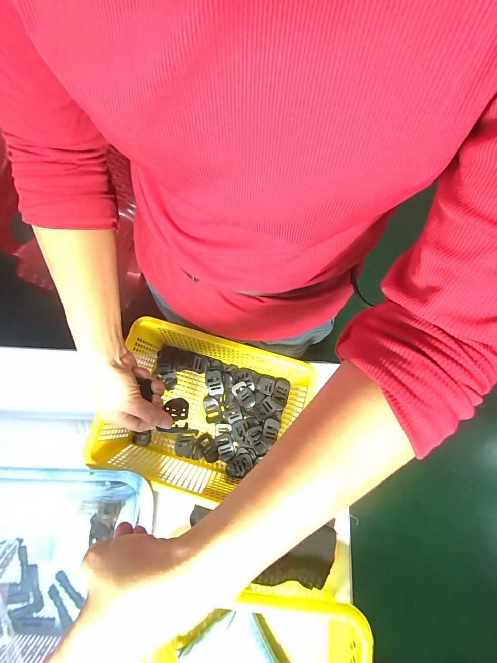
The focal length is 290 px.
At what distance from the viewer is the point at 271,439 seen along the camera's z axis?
0.443 metres

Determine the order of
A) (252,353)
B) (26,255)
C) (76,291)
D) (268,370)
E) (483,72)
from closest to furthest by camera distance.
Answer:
(483,72) → (76,291) → (252,353) → (268,370) → (26,255)

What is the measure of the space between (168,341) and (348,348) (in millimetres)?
329

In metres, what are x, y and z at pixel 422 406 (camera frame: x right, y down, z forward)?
(0.089, 0.038, 0.151)

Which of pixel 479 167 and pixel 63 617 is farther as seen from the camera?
pixel 63 617

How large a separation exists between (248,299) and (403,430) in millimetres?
208

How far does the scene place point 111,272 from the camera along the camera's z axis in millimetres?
324

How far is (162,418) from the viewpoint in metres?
0.343

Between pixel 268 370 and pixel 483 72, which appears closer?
pixel 483 72

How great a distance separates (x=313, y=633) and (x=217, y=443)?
11.25 inches

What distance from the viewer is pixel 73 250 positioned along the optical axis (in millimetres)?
294

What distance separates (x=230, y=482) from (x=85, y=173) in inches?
16.70

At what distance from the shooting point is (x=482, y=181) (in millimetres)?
127

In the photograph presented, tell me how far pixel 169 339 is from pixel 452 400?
14.82 inches

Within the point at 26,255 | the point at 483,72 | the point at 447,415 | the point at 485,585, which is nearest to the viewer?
the point at 483,72

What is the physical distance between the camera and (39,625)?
0.404 meters

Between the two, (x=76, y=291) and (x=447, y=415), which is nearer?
(x=447, y=415)

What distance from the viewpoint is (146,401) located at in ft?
1.107

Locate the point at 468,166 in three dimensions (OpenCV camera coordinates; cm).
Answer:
(9.8, -7.4, 13.2)

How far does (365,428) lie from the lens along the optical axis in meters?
0.160

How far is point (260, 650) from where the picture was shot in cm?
38.5

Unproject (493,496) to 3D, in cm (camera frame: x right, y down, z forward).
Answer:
(118.6, 80.0, 142.5)

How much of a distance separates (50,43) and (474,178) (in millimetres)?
214
